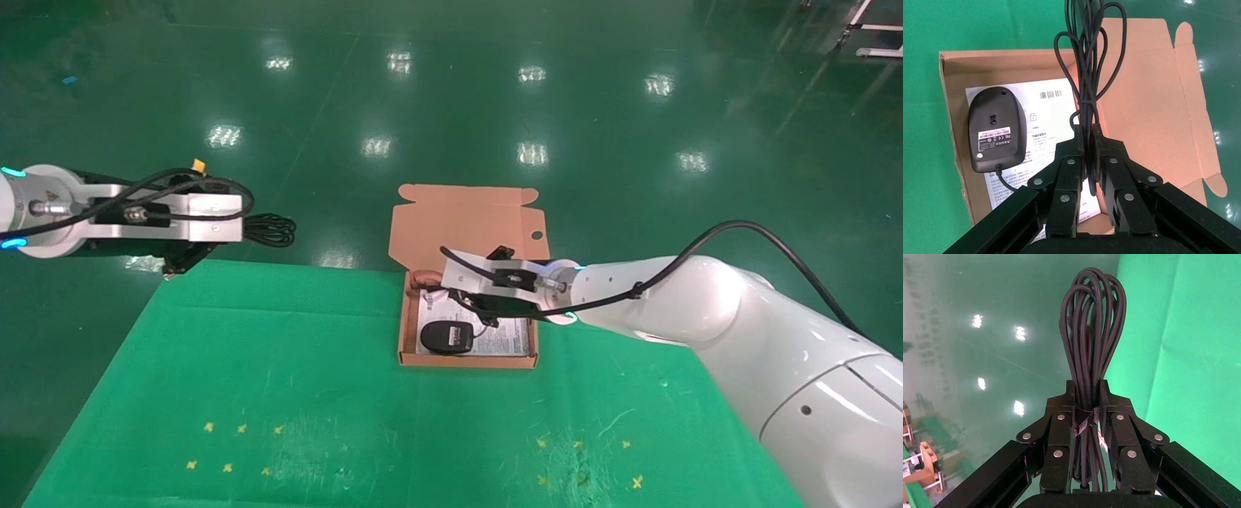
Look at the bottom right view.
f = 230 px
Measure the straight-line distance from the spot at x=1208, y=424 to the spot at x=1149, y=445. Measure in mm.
275 millimetres
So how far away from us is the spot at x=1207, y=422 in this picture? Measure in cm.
32.6 centimetres
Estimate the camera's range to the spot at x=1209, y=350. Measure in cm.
30.6 centimetres
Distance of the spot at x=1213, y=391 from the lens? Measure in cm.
31.3 centimetres
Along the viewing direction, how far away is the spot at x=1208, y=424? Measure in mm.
327 millimetres
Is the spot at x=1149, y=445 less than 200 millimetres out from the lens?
Yes
